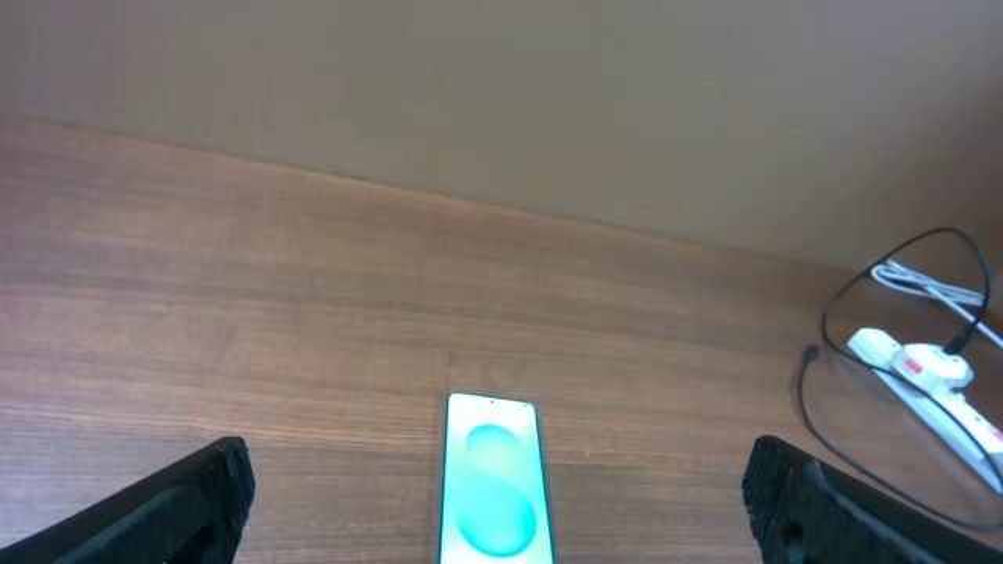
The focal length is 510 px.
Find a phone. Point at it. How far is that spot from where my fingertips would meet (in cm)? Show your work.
Where the fingertips would meet: pixel (497, 463), depth: about 9.5 cm
Phone: pixel (496, 508), depth: about 31.7 cm
Forward = object depth - fingertip depth = 31.7 - 9.5 = 22.2 cm
Right of the fingertips: about -0.3 cm
Down from the fingertips: about 10.7 cm
Straight-line distance = sqrt(forward^2 + right^2 + down^2) = sqrt(22.2^2 + (-0.3)^2 + 10.7^2) = 24.6 cm
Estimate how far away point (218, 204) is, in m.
0.505
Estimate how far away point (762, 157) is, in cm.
68.0
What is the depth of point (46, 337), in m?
0.333
